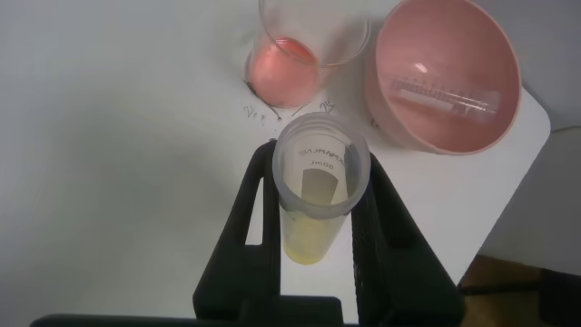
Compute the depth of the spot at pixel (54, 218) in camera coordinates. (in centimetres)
~24.0 cm
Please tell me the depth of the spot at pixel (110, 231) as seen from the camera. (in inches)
~9.8 in
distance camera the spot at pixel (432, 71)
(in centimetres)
~32.0 cm
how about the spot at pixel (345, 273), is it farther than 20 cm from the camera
yep
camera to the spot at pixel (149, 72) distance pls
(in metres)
~0.270 m
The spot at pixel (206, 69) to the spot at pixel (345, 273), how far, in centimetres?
~24.0 cm
